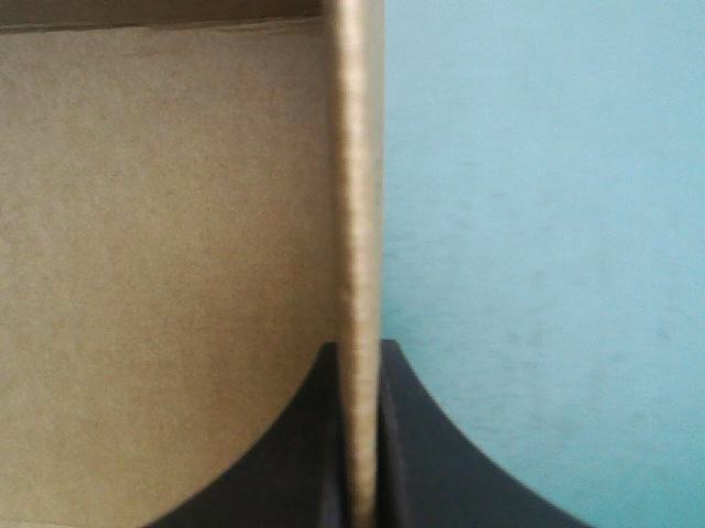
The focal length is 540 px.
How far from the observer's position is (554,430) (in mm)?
249

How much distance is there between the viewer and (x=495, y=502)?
0.211 ft

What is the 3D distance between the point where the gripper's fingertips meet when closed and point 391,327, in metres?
0.130

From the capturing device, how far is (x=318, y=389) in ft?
0.314

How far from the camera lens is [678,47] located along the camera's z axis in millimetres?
263

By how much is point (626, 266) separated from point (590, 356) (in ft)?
0.148

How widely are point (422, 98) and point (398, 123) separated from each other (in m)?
0.017

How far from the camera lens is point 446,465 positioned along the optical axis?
0.240 feet

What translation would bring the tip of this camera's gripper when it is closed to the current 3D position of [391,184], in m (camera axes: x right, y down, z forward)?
(0.017, -0.058, 0.133)

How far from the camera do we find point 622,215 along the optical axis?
10.11 inches

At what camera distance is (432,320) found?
251mm

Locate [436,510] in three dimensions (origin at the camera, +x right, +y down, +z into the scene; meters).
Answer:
(0.010, 0.031, 0.062)

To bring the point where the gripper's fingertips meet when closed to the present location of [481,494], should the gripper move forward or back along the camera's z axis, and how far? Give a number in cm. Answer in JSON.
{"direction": "back", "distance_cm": 5.6}

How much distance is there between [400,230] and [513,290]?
6.0 centimetres

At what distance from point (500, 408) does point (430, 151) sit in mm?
123

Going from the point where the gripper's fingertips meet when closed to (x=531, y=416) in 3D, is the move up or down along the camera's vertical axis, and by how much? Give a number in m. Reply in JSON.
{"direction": "down", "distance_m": 0.049}

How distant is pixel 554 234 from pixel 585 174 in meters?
0.032

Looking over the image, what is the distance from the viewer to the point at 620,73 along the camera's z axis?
0.261 meters

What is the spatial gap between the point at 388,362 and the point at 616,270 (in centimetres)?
18.9

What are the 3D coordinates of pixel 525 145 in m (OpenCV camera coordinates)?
(0.082, -0.044, 0.258)

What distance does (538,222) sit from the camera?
0.839 feet

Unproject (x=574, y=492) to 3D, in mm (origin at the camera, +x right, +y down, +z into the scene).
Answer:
(100, 115, 247)
